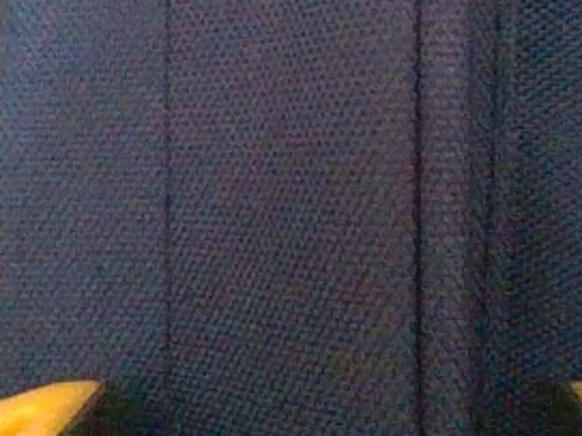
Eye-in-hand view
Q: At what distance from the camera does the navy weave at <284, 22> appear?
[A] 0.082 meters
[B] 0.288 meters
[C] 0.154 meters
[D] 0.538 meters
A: A
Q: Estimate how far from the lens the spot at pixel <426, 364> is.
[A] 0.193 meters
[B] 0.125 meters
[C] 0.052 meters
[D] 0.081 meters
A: D
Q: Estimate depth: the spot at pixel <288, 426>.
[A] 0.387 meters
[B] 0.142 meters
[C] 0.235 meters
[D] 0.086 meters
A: D
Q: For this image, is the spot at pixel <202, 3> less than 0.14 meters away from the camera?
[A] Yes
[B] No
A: A
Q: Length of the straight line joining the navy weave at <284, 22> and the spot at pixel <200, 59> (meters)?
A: 0.010 meters
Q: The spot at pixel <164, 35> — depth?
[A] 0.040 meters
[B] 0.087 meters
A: B
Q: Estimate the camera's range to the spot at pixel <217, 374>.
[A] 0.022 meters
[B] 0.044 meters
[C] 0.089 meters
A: C
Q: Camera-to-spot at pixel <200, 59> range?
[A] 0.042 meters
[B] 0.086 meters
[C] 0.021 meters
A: B
